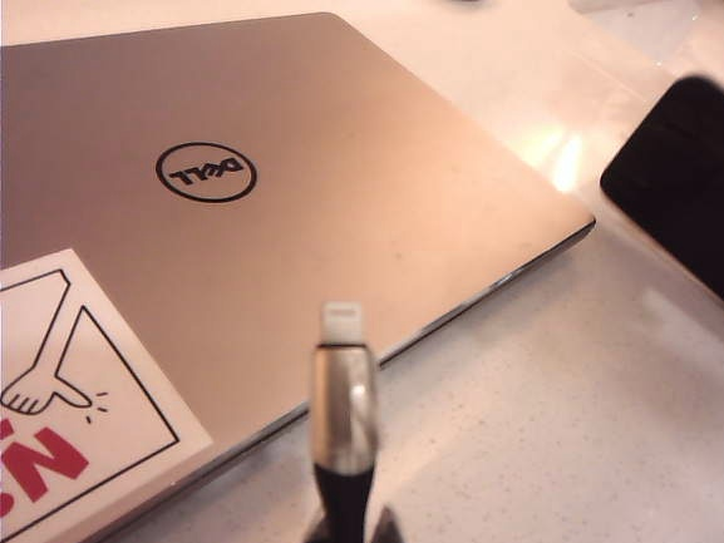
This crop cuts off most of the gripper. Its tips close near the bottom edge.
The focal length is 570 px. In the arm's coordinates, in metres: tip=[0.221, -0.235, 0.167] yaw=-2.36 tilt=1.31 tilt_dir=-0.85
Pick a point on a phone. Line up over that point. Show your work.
Phone: at (715, 207)
Spot straight below the gripper: below the picture
Gap right in the picture ~ 0.182 m
Gap up in the picture ~ 0.213 m
Picture right, in the arm's axes = (cos(yaw), sin(yaw)) = (cos(-2.36), sin(-2.36)) = (-0.710, -0.704)
Picture up, in the arm's axes = (-sin(yaw), cos(yaw)) = (0.704, -0.710)
Move = gap right * picture right + gap up * picture up = 0.182 * (-0.710, -0.704) + 0.213 * (0.704, -0.710) = (0.021, -0.279) m
Goal = tip + move = (0.221, -0.235) + (0.021, -0.279) = (0.242, -0.514) m
Length of the move = sqrt(0.021**2 + (-0.279)**2) = 0.280 m
Already lined up (within 0.02 m)? 0.280 >= 0.02, so no
